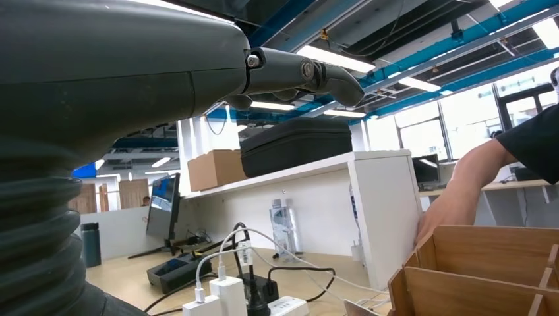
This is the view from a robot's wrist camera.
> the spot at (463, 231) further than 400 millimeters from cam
Nope.
